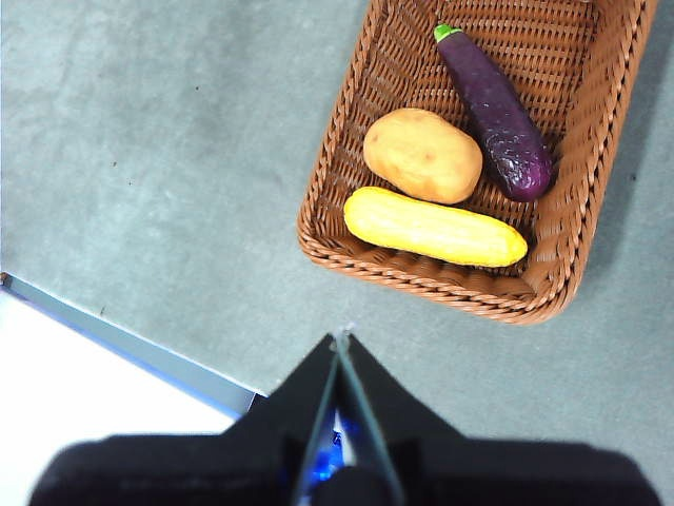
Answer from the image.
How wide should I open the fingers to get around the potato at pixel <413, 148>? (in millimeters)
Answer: 54 mm
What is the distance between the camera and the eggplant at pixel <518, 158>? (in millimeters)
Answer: Approximately 318 mm.
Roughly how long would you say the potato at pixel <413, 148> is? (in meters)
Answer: Maybe 0.085 m.
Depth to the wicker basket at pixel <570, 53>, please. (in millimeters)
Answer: Looks like 365 mm.
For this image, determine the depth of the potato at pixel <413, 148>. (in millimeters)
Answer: About 322 mm from the camera.
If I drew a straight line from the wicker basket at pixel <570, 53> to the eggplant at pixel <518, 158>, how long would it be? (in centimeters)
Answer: Straight line: 11.5 cm.
